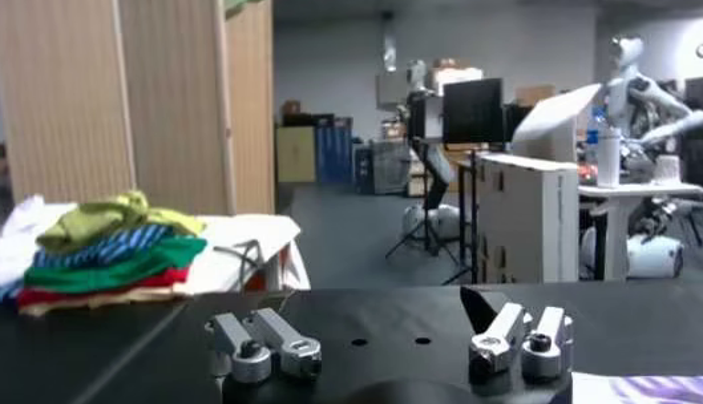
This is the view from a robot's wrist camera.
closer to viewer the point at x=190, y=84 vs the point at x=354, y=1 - the point at x=190, y=84
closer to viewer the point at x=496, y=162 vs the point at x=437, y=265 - the point at x=496, y=162
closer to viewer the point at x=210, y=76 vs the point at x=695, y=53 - the point at x=210, y=76
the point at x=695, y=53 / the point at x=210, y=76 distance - 7.38 meters
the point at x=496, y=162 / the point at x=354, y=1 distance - 6.50 meters
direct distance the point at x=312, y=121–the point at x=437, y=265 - 5.54 meters
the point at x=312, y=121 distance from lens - 8.19 meters
